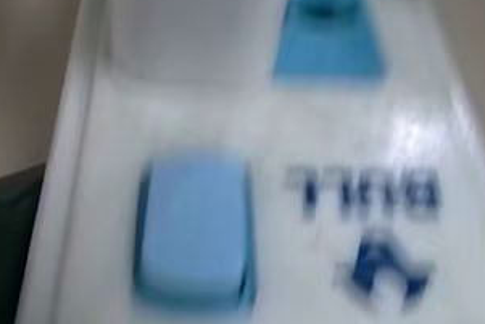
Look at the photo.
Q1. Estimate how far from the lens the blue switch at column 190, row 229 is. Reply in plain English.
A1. It's roughly 6.9 centimetres from the lens.

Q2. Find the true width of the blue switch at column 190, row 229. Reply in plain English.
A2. 1.2 centimetres or so.

